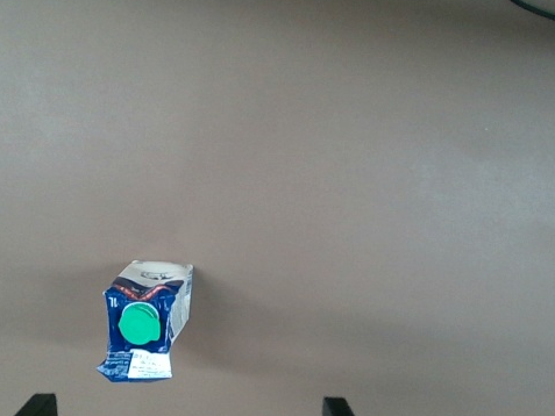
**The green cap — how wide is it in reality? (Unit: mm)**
About 34 mm.

